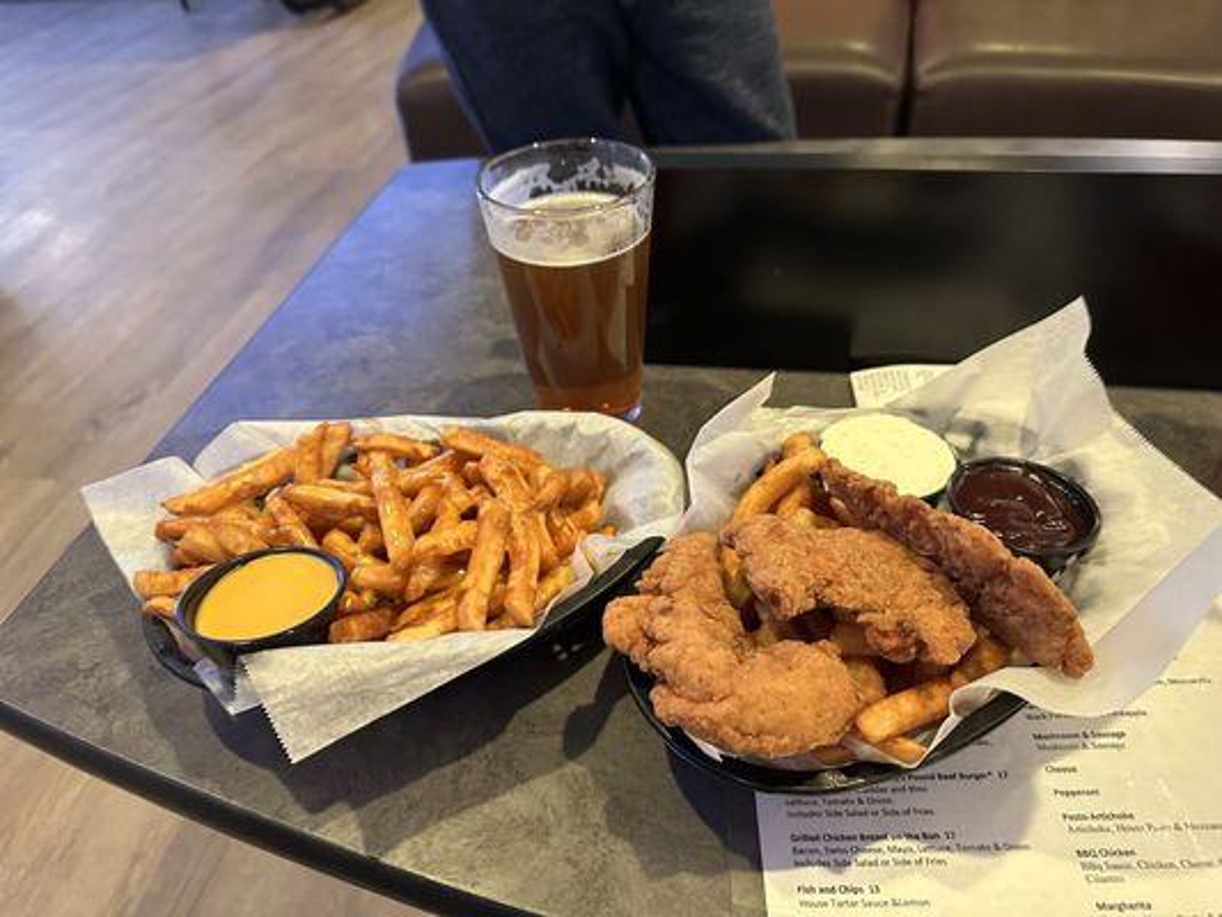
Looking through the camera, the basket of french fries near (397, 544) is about 565 mm away.
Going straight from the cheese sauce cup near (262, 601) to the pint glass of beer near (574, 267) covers 215 mm.
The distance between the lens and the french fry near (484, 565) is 553 mm.
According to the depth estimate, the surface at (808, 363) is 728 mm from the camera.
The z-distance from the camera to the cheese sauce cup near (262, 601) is 543 mm.
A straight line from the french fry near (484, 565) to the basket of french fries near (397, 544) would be 41 mm long.
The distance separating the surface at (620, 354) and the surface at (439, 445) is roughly 105 mm.
